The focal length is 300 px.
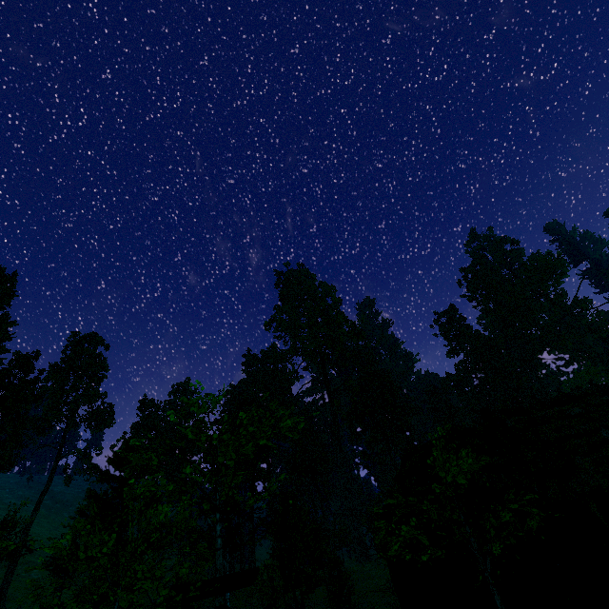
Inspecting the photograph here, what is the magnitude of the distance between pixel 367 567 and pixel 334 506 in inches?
1766

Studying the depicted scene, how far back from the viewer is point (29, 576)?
40.3 metres

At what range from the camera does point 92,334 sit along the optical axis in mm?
45219

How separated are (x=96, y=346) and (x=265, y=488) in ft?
129

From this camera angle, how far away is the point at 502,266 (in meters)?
74.0

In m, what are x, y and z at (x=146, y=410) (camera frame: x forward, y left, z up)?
(48.34, 25.15, -16.84)

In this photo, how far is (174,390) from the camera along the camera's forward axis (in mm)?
57469

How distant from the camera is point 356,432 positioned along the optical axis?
166 feet

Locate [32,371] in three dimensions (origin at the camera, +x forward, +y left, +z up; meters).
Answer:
(37.84, 33.76, -8.34)

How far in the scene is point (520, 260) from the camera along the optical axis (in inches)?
2685

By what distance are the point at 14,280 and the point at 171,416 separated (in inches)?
1470

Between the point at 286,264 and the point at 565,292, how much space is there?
5826cm

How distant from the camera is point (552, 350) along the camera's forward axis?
56344 mm

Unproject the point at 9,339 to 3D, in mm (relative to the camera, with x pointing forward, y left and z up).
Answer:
(35281, 34124, -4024)

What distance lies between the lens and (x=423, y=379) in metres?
79.1

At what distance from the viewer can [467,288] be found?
205 feet
